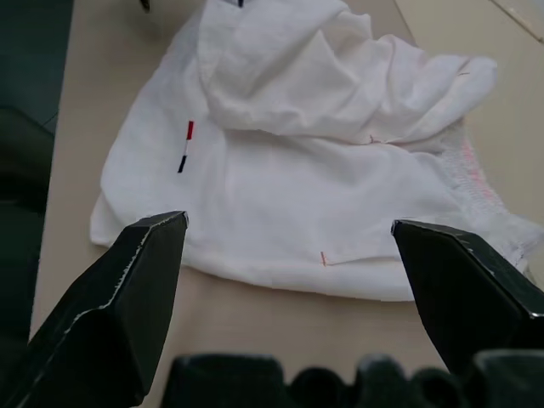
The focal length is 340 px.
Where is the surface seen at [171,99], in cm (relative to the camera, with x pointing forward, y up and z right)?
(26.3, 8.2, -7.6)

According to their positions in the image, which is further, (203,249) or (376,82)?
(376,82)

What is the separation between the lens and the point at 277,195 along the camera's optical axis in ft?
0.791

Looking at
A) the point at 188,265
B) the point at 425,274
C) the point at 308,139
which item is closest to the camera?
the point at 425,274

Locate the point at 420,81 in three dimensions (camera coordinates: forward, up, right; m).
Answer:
(0.299, 0.110, 0.137)

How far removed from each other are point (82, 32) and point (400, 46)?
0.278 meters

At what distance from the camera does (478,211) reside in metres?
0.278

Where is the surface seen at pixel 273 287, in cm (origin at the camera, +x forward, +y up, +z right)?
(20.3, -5.1, 0.3)

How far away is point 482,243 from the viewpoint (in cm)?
6.9

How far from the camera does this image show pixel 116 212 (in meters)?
0.201

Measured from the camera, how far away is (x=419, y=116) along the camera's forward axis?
11.56 inches

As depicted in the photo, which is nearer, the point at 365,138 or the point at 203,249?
the point at 203,249

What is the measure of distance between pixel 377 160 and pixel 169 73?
0.189 meters

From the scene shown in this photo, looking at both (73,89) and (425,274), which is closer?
(425,274)

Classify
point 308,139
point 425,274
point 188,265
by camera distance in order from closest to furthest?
1. point 425,274
2. point 188,265
3. point 308,139

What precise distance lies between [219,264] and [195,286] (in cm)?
1.9

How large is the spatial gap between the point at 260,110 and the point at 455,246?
20.7cm

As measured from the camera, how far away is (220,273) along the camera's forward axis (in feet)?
0.651

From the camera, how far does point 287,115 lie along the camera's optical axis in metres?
0.260

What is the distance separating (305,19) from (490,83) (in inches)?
7.58

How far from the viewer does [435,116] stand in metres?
0.300

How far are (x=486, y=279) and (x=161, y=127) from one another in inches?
9.11

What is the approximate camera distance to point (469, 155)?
0.320 m
